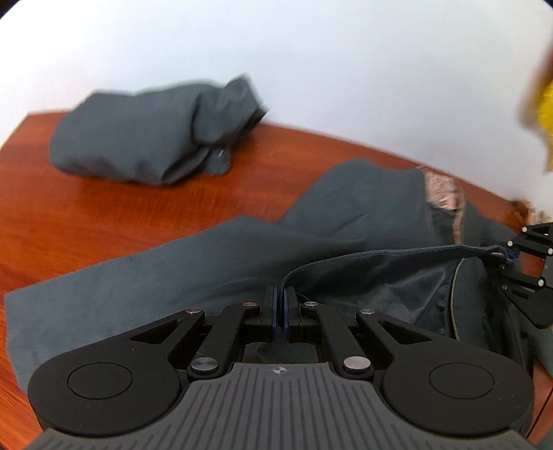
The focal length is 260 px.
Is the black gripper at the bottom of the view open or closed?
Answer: Closed
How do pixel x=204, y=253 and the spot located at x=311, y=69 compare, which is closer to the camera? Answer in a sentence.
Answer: Looking at pixel x=204, y=253 and the spot located at x=311, y=69, the camera sits closer to pixel x=204, y=253.
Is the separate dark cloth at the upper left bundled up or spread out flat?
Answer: Bundled up
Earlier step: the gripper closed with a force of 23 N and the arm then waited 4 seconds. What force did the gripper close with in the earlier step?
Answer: The gripper closed with a force of 23 N.
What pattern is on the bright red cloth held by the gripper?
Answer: The cloth at the gripper is not bright red; it is dark grey and looks plain.
